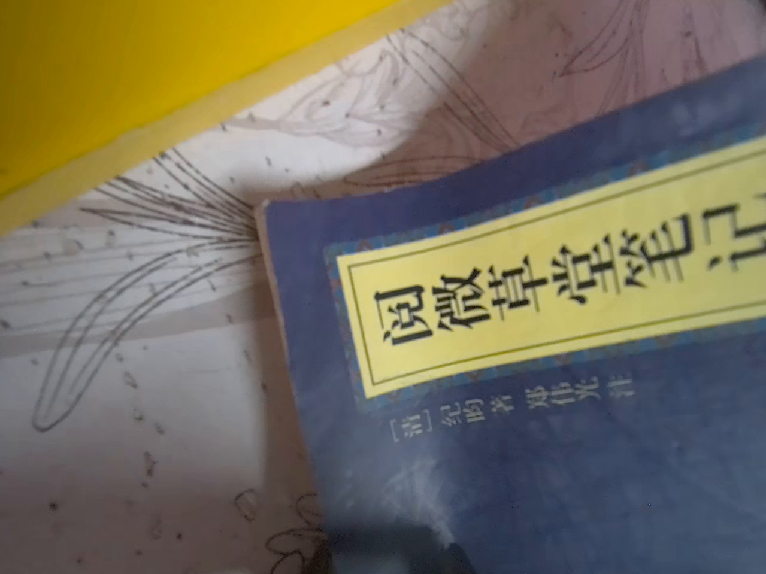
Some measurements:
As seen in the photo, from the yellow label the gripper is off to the left.
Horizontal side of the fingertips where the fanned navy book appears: right
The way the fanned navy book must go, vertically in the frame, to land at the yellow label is up.
